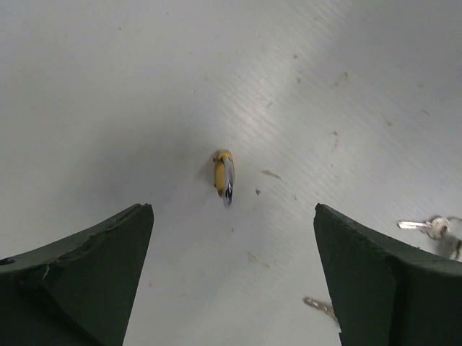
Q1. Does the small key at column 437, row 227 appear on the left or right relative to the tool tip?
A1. right

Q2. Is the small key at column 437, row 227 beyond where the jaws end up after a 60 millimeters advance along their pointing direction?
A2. No.

